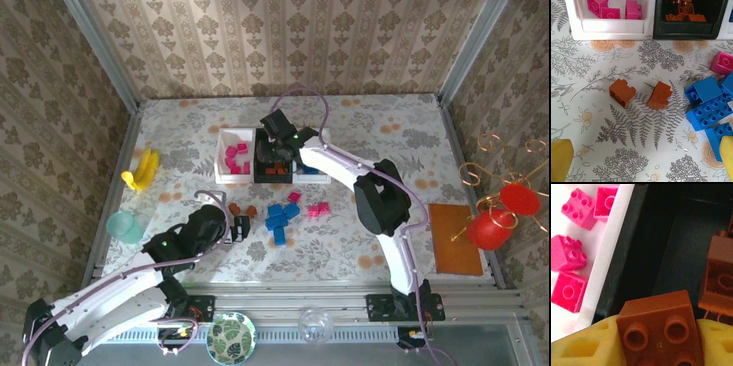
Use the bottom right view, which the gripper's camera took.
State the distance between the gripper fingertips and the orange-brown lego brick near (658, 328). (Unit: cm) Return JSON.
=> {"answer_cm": 1.4}
